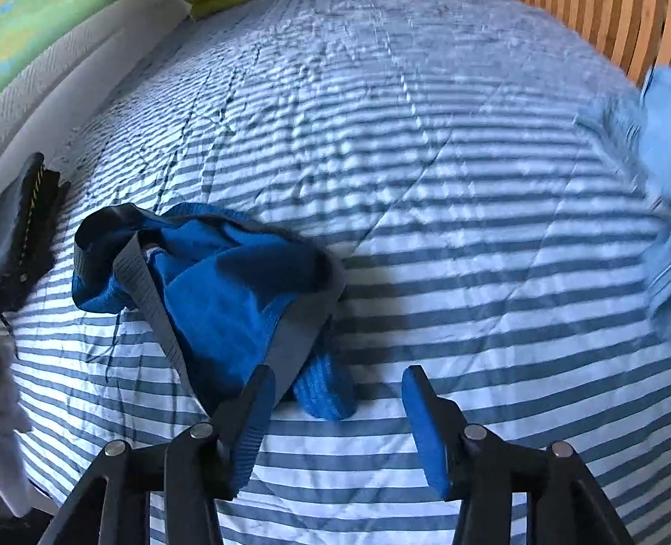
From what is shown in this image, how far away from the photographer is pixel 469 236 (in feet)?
0.63

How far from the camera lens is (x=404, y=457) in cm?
14.5

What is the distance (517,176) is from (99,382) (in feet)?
1.35

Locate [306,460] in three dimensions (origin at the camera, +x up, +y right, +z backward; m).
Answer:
(-0.111, -0.017, -0.156)

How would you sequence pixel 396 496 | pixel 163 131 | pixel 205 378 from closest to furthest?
pixel 396 496
pixel 205 378
pixel 163 131

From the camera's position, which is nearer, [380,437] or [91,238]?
[380,437]

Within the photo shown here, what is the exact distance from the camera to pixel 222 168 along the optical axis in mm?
286

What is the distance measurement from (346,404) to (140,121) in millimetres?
594

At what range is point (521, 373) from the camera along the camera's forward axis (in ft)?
0.48

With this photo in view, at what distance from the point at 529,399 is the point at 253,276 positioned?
17.3 centimetres

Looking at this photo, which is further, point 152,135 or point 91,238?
point 152,135

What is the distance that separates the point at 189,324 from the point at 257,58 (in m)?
0.46

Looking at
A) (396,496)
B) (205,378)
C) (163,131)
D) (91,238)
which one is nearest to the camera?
(396,496)

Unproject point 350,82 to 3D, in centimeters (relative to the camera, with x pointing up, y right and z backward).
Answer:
(21.8, 1.7, -30.1)

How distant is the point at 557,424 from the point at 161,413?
0.27 metres

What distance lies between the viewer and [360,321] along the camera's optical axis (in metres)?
0.19

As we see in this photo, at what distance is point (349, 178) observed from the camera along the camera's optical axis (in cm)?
23.7

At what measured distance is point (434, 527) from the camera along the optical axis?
12.1cm

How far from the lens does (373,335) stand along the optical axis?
0.18 meters

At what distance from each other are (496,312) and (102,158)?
2.116ft

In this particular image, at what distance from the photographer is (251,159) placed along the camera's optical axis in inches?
11.03

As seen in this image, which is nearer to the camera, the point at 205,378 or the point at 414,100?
the point at 205,378

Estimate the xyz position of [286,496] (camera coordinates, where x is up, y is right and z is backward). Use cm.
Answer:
(-13.5, -3.0, -14.8)
